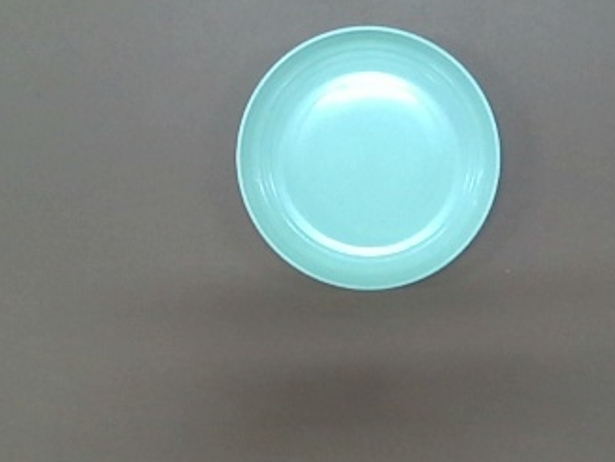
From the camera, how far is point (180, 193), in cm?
About 59.0 cm.
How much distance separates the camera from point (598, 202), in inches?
21.9 in or so.
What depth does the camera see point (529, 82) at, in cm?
Roughly 54.8 cm from the viewpoint.
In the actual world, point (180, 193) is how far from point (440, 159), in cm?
Roughly 20.7 cm.
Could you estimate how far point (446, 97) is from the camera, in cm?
The camera is 54.7 cm from point (446, 97).
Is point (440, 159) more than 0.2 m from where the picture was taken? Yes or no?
yes
